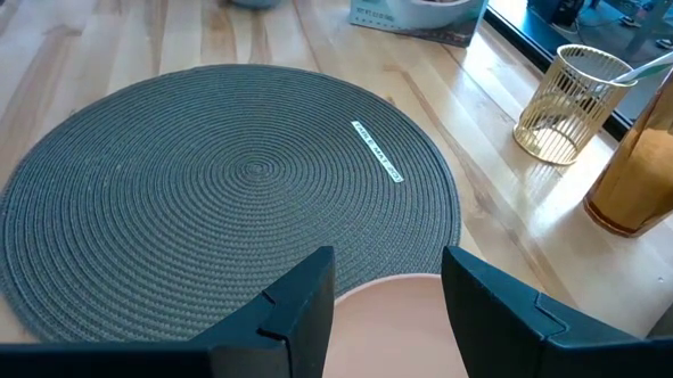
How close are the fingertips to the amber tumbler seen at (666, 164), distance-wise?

29.8 centimetres

